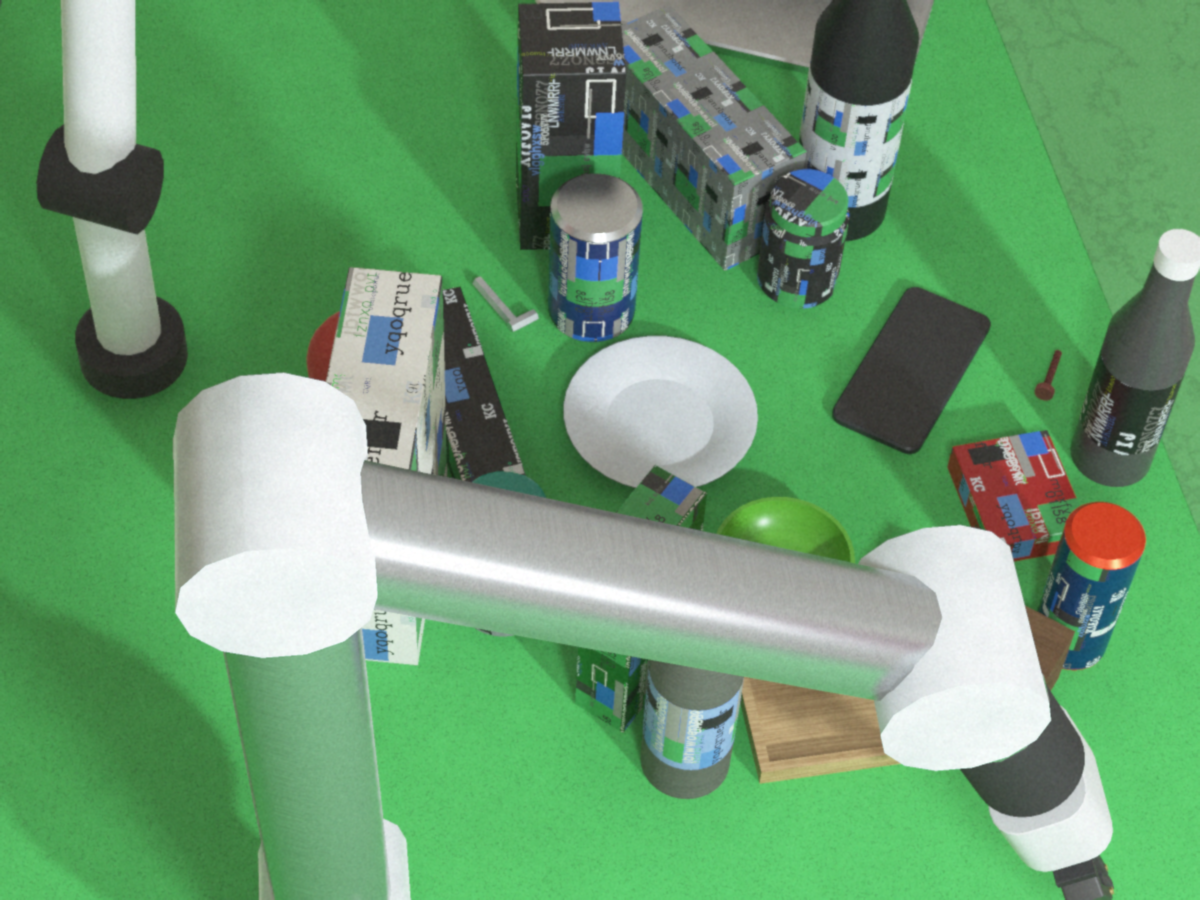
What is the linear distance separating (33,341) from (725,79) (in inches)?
21.93

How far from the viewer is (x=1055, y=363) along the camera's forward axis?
1.849 metres

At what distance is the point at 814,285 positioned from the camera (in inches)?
73.09

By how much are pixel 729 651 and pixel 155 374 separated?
0.721m

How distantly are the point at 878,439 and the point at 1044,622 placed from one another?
0.717 ft

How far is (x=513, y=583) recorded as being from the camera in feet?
3.736

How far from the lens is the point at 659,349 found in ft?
6.031

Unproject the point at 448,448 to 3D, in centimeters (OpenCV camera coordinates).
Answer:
(-10.8, -0.1, 176.3)

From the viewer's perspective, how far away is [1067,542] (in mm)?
1606

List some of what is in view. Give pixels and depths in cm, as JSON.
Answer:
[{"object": "plate", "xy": [660, 411], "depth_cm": 181.6}]

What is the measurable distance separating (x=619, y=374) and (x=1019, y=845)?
56.1cm

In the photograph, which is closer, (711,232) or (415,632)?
(415,632)

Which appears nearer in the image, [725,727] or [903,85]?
[725,727]

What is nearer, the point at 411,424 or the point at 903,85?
the point at 411,424

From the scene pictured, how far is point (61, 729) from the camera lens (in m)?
1.645

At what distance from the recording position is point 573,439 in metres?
1.783

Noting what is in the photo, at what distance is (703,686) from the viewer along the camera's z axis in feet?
4.980

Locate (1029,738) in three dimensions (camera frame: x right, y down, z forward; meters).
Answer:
(0.222, 0.149, 1.280)
